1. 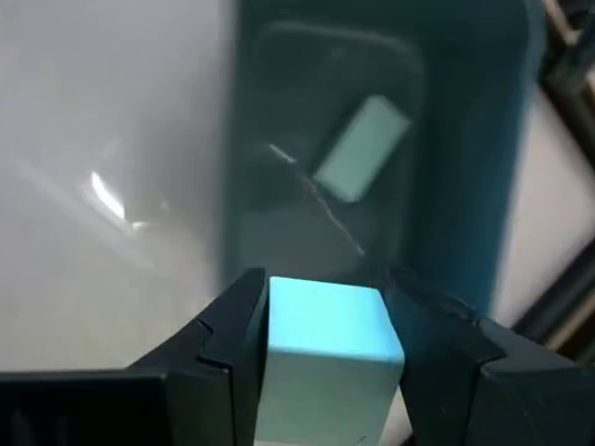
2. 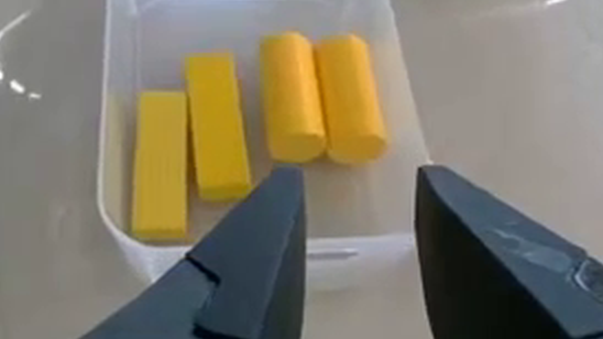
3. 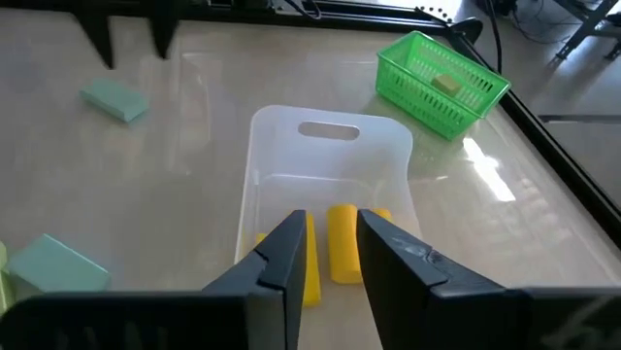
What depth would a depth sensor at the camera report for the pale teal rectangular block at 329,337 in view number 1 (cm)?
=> The camera is separated from the pale teal rectangular block at 329,337 in view number 1 by 8.6 centimetres.
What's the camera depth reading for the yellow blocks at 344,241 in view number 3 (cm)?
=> The distance from the camera to the yellow blocks at 344,241 in view number 3 is 25.3 centimetres.
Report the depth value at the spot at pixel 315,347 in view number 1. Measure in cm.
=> The spot at pixel 315,347 in view number 1 lies at roughly 8.2 centimetres from the camera.
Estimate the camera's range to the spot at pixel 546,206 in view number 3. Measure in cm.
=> The distance between the camera and the spot at pixel 546,206 in view number 3 comes out to 36.3 centimetres.
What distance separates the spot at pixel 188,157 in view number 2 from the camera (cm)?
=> The photo places the spot at pixel 188,157 in view number 2 at a depth of 35.3 centimetres.
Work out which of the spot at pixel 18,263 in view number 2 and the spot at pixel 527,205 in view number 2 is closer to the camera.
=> Comparing the spot at pixel 18,263 in view number 2 with the spot at pixel 527,205 in view number 2, the nearer to the camera is the spot at pixel 18,263 in view number 2.
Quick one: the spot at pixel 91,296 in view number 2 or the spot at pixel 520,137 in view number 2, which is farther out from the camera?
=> Comparing the spot at pixel 91,296 in view number 2 and the spot at pixel 520,137 in view number 2, the more distant object is the spot at pixel 520,137 in view number 2.
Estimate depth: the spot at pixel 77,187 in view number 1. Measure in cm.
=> The camera is separated from the spot at pixel 77,187 in view number 1 by 22.5 centimetres.
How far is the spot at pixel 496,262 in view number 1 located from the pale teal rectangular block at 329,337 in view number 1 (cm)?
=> Measured in 3D, the distance from the spot at pixel 496,262 in view number 1 to the pale teal rectangular block at 329,337 in view number 1 is 15.5 centimetres.
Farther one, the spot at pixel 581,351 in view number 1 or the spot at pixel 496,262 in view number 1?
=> Between the spot at pixel 581,351 in view number 1 and the spot at pixel 496,262 in view number 1, the object deeper in the scene is the spot at pixel 581,351 in view number 1.
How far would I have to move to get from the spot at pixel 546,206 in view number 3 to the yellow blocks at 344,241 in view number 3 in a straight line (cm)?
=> The spot at pixel 546,206 in view number 3 and the yellow blocks at 344,241 in view number 3 are 27.1 centimetres apart.
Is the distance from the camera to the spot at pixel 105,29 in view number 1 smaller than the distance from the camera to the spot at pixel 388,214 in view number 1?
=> Yes.
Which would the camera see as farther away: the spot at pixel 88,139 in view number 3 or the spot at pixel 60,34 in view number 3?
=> Of the spot at pixel 88,139 in view number 3 and the spot at pixel 60,34 in view number 3, the one with the larger depth is the spot at pixel 60,34 in view number 3.
